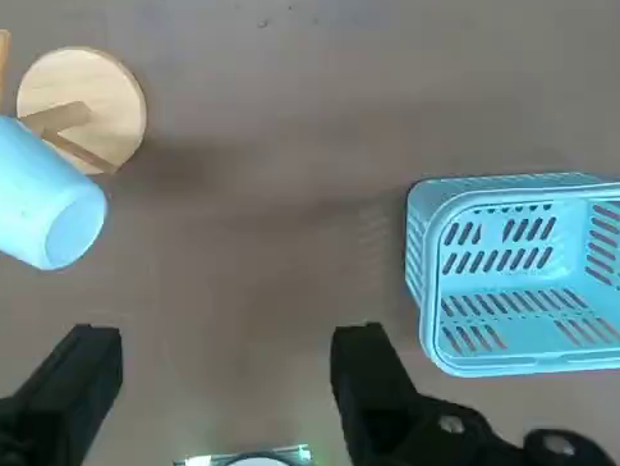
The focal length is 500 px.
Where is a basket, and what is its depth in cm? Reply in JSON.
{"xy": [536, 272], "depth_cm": 65.5}
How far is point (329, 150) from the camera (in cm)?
60.8
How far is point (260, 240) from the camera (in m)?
0.64
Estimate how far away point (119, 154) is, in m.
0.59
